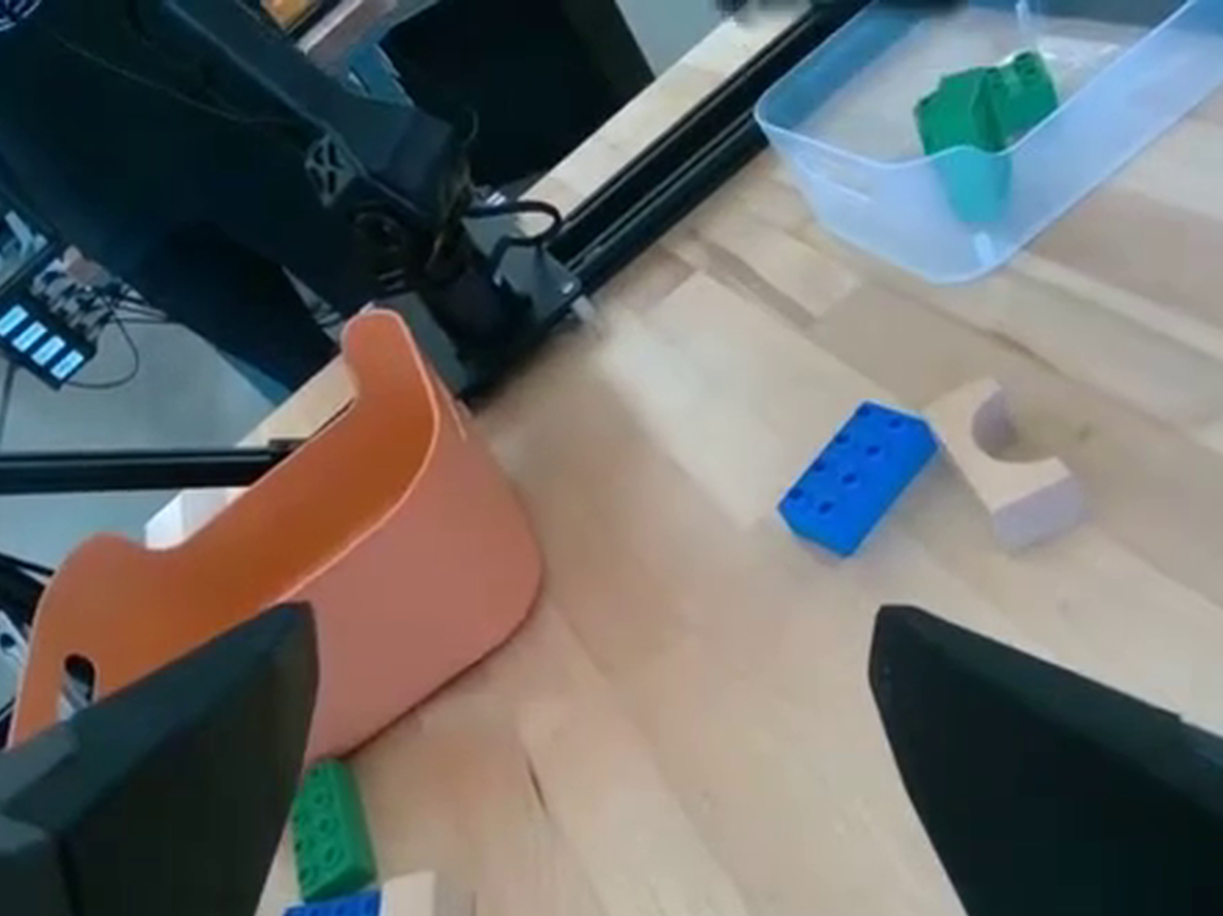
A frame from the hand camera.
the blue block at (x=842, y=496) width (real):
3.6 centimetres
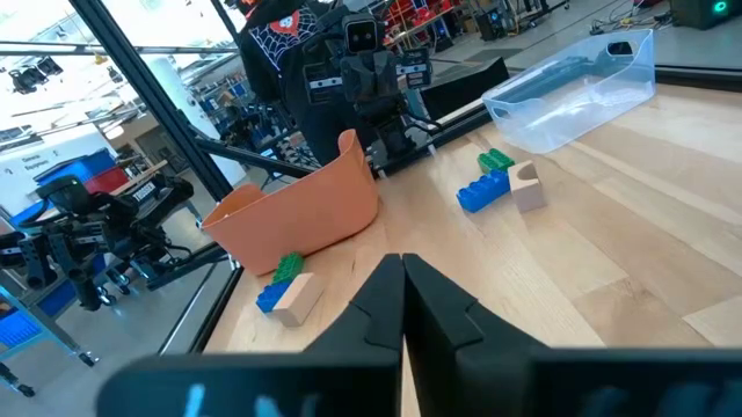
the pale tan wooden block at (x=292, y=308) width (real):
3.6 centimetres
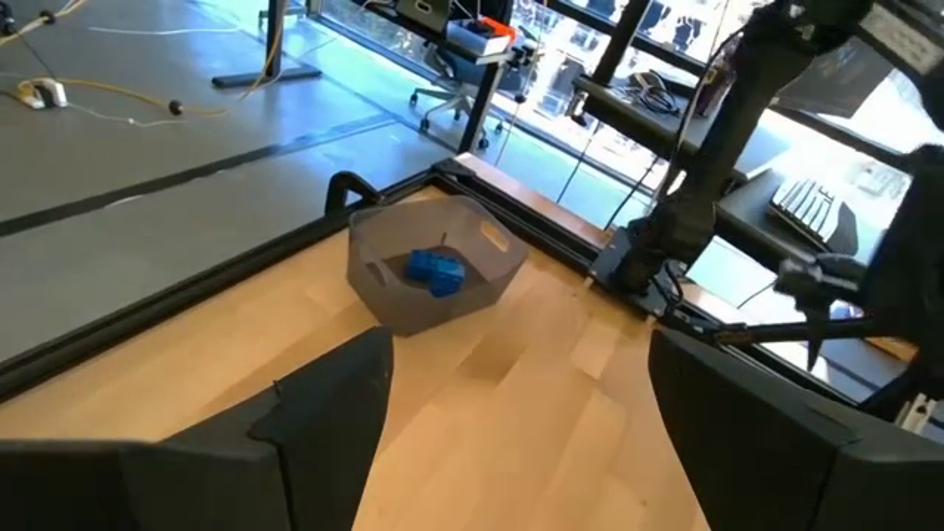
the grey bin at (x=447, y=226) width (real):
22.6 centimetres
